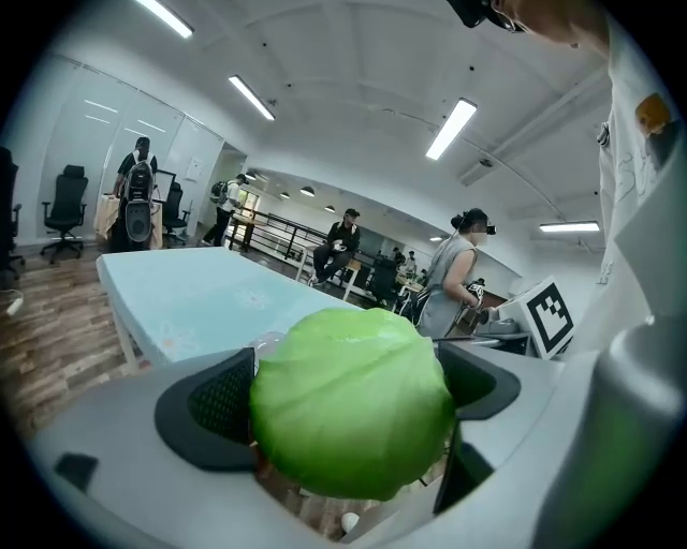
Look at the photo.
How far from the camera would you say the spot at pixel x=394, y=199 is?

311.0 cm

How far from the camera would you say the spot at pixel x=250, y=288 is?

65.9 cm

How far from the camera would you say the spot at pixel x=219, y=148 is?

230.7 cm

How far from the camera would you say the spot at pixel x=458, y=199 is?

292.0 cm

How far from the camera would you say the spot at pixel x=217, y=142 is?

218.3 cm

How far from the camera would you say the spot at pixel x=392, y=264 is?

314.4 cm

